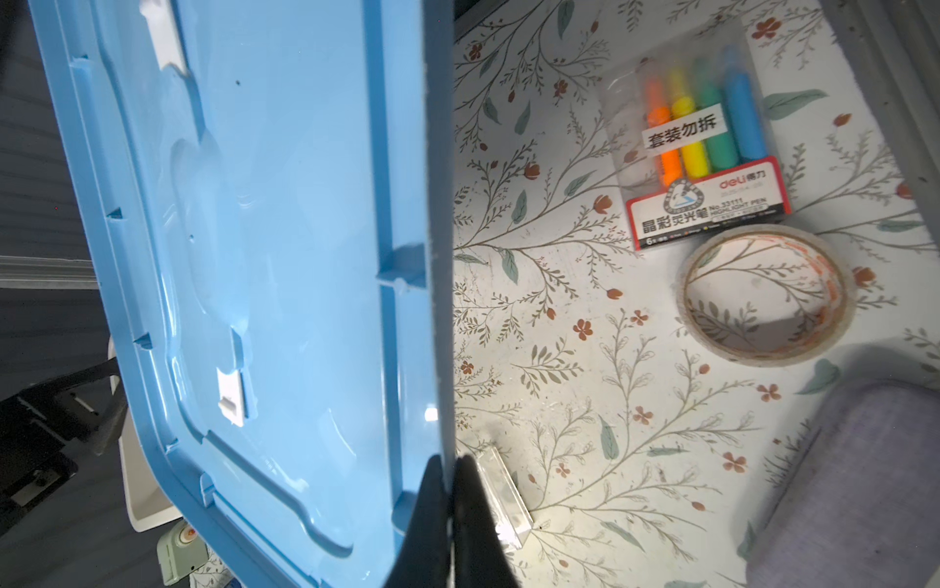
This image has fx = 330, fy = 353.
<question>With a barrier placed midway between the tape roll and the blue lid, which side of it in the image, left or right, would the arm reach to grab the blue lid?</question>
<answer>Left.</answer>
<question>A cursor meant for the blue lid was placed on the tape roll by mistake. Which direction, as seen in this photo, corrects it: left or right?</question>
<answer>Left.</answer>
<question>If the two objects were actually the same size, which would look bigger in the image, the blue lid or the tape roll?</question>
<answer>The blue lid.</answer>
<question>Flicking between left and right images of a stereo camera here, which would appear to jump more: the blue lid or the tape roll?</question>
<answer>The blue lid.</answer>
